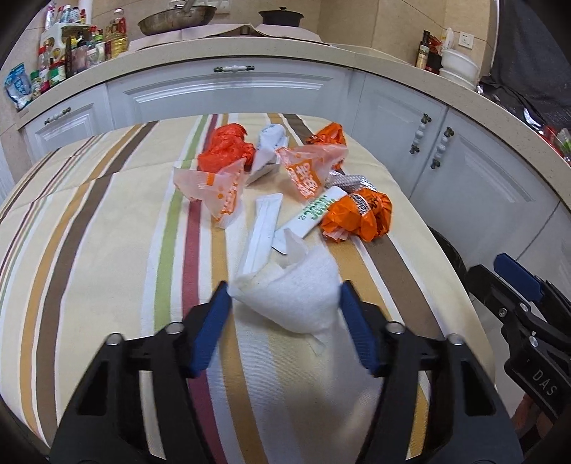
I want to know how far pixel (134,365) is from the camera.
5.8 centimetres

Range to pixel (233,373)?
9.9 centimetres

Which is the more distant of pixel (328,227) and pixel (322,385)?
Pixel (328,227)

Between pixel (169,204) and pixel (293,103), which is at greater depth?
Pixel (293,103)

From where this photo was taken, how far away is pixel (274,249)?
16.2 centimetres

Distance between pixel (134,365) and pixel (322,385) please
9.4 centimetres

